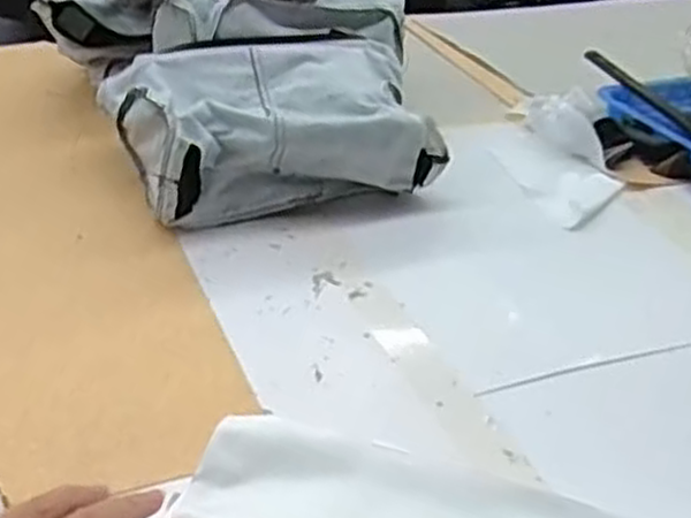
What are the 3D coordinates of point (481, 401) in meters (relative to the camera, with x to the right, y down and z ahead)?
(0.095, 0.099, 0.610)

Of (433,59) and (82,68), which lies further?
(433,59)

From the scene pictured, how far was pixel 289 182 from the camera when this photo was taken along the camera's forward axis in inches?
31.79

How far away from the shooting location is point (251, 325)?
666mm

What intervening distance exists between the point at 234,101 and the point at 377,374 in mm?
314

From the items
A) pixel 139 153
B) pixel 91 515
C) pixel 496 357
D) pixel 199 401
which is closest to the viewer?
pixel 91 515

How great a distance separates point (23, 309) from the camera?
66.0 cm

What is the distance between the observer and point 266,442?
0.47m

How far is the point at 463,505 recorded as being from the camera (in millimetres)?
440

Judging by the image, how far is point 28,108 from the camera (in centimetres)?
92.3

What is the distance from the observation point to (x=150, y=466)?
1.788 ft

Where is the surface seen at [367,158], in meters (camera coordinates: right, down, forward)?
(0.020, -0.090, 0.781)

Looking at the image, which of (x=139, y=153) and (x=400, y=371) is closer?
(x=400, y=371)

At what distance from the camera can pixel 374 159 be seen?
2.570ft

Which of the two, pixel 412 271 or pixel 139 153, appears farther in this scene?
pixel 139 153

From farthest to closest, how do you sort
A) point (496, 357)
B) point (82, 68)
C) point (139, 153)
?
point (82, 68)
point (139, 153)
point (496, 357)

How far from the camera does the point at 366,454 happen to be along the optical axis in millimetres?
463

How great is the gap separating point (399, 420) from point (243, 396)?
108 mm

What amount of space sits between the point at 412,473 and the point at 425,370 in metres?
0.18

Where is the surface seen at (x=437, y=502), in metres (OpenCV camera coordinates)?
(0.046, 0.123, 0.441)

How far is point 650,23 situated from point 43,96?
2.919 ft

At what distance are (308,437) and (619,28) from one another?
1077 millimetres

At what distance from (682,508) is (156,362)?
0.36 m
